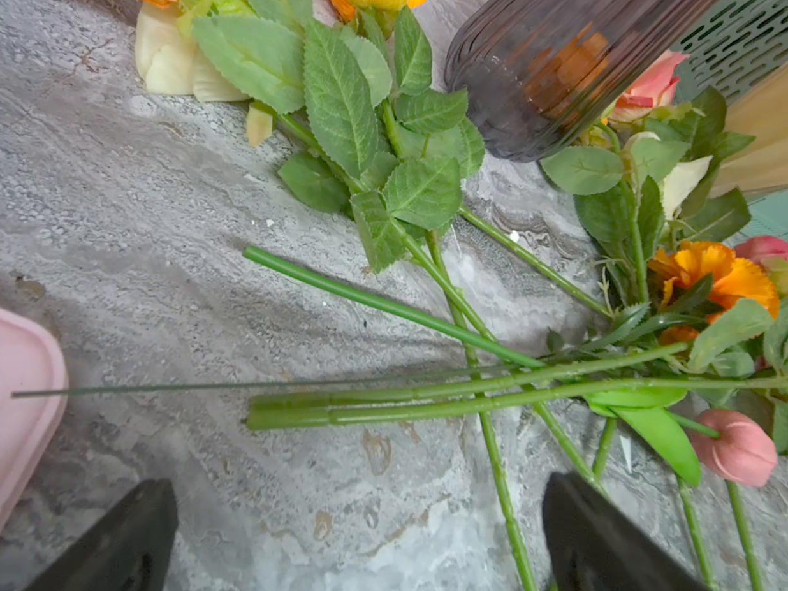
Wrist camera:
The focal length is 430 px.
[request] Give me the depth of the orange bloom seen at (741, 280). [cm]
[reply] 25.5 centimeters
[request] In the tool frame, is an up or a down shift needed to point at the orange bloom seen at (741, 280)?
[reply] Down
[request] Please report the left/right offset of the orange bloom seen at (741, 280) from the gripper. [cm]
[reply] Right 22.9 centimeters
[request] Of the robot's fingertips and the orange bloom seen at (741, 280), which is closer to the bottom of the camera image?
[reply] The robot's fingertips
